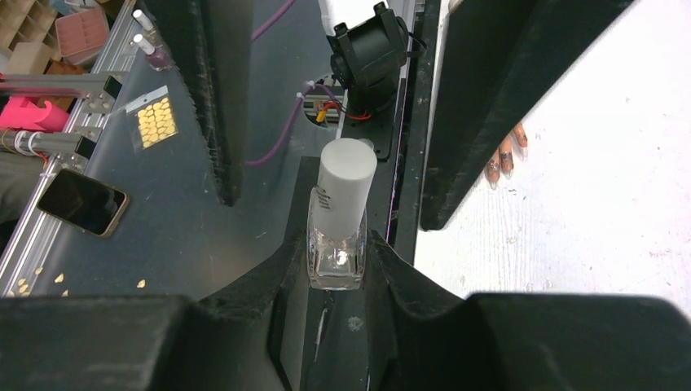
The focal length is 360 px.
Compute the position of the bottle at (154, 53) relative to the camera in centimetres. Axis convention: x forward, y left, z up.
[59.2, 31.8, 23.9]
